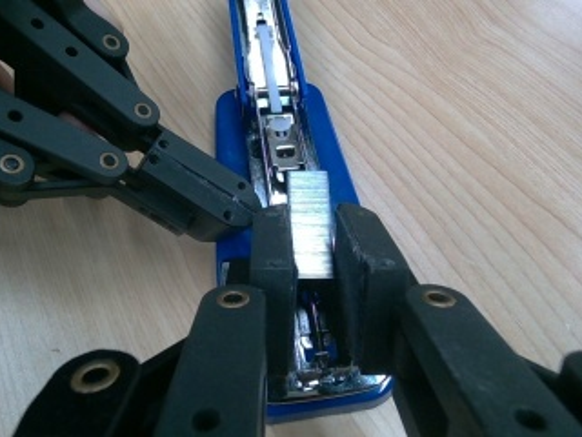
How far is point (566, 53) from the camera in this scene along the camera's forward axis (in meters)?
0.21

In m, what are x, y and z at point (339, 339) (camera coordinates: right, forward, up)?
(0.012, 0.101, -0.031)

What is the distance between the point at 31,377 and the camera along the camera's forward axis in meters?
0.13

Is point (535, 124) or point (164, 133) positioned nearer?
point (164, 133)

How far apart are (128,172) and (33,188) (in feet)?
0.08

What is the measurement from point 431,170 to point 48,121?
0.14 meters

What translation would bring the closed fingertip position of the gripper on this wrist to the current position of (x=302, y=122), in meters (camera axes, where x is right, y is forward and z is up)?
(-0.002, 0.034, 0.042)

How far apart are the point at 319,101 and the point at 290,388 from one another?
0.392ft

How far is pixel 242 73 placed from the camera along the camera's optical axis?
0.497ft

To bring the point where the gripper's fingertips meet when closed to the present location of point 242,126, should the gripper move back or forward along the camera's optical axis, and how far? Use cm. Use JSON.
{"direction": "forward", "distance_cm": 4.7}

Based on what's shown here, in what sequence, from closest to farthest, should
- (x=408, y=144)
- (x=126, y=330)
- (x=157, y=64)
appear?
(x=126, y=330)
(x=408, y=144)
(x=157, y=64)

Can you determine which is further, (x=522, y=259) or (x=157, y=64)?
(x=157, y=64)

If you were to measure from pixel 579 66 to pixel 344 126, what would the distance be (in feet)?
0.43

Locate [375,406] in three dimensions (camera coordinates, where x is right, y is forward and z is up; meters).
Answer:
(0.027, 0.127, -0.060)

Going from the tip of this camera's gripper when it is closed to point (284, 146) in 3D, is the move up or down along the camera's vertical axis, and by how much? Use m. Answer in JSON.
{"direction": "up", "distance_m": 0.031}

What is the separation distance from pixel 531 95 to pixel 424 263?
0.11 meters

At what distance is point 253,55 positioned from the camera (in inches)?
6.20

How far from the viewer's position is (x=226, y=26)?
21.4cm

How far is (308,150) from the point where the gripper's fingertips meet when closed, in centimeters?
4.0

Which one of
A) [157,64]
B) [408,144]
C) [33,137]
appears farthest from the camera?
[157,64]

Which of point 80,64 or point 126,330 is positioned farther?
point 126,330

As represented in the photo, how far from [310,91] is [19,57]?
109mm

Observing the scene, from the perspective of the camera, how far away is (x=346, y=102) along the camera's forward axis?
0.19m

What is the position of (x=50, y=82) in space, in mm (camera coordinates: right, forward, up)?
(-68, 109, 38)

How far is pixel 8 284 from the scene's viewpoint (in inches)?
5.63

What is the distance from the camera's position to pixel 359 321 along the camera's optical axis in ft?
0.25

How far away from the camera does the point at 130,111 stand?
0.11 meters
